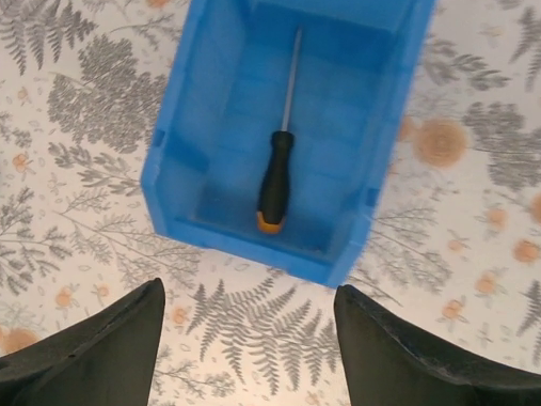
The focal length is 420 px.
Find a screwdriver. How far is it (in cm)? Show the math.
Location: (274, 181)
Opposite edges: (269, 233), (298, 28)
Span in the image = √((298 − 269)² + (233 − 28)²) = 207 px
Physical span ≈ 18.6 cm
Depth = focal length × physical span / span in the image = 420 × 18.6 / 207 = 37.7 cm
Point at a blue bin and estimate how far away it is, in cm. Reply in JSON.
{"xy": [189, 112], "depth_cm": 30.2}
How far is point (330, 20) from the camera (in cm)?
37.1
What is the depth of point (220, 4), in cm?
29.9
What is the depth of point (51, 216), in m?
0.408
